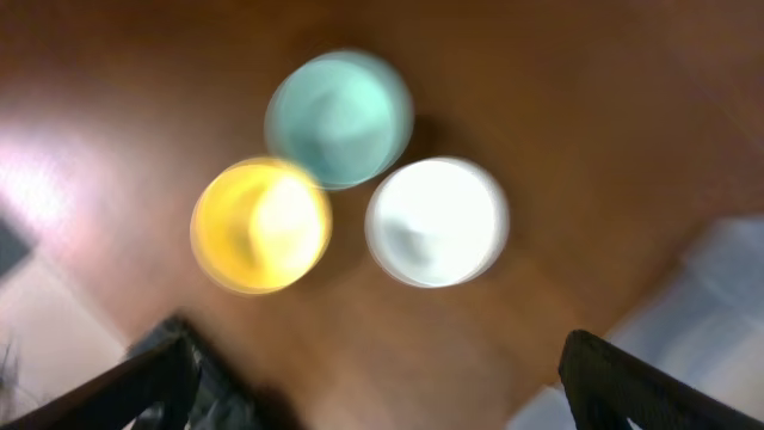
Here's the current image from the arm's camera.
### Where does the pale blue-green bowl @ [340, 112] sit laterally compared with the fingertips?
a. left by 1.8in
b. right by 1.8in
a

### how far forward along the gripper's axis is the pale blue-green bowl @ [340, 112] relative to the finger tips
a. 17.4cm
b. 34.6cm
b

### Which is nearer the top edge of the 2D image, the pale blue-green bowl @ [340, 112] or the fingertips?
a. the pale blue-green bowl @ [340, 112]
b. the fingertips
a

